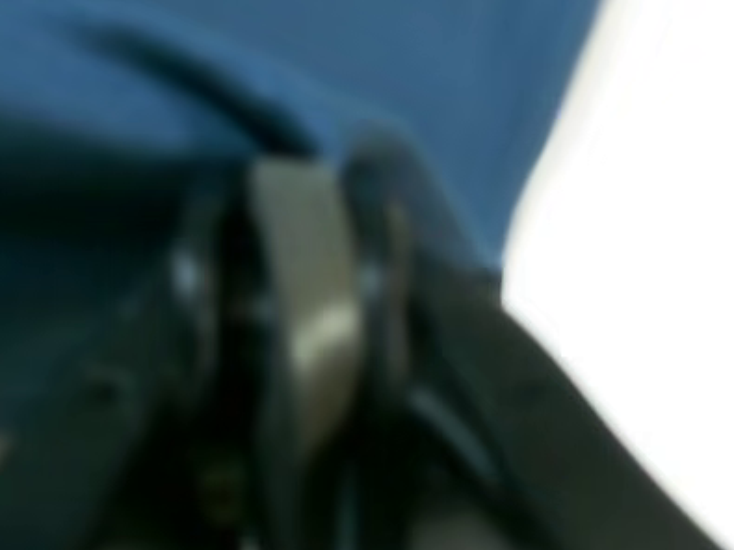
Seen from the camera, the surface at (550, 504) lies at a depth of 0.07 m.
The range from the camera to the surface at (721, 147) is 0.24 m.
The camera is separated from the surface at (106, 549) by 0.07 m.
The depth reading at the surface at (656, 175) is 0.24 m.
